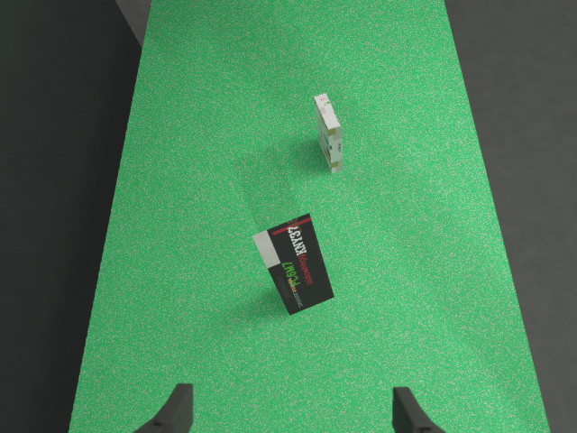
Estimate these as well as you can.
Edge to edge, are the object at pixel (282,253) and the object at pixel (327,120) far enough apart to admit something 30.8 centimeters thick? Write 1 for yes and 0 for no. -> 0
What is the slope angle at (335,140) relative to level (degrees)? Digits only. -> 90
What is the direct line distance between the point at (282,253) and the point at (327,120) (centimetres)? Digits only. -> 21.3
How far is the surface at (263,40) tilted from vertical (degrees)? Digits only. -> 90
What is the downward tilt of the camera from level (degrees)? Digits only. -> 63
